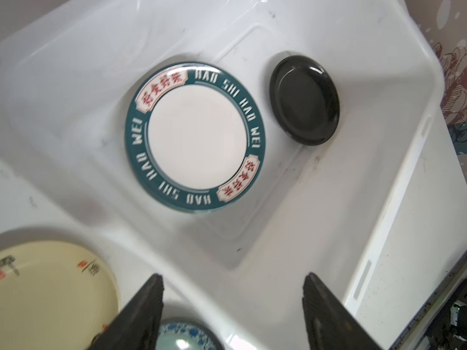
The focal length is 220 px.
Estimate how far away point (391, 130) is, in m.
0.298
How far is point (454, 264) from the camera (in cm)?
51.4
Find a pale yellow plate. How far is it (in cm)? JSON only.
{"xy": [33, 302], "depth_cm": 22.0}
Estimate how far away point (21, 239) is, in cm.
22.4
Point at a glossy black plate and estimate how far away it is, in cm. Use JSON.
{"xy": [305, 102], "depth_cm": 38.1}
